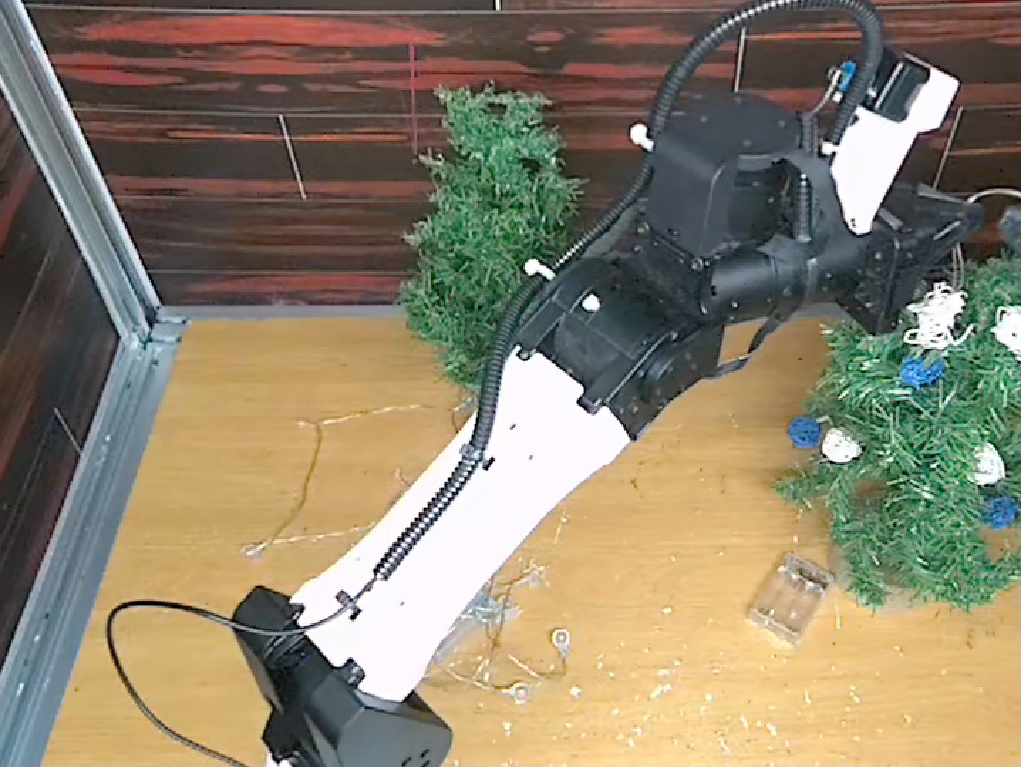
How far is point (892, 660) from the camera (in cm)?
96.1
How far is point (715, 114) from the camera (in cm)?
51.2
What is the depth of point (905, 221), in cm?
56.1
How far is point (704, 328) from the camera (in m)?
0.52
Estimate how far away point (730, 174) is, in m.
0.49
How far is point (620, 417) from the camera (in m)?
0.52
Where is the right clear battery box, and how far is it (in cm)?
(792, 589), 98.4 cm
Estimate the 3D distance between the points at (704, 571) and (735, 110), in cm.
57.4
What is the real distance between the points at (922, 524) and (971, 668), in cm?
25.5
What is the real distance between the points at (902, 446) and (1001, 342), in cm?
10.9
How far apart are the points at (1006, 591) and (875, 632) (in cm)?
16.0
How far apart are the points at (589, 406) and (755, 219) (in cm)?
12.5
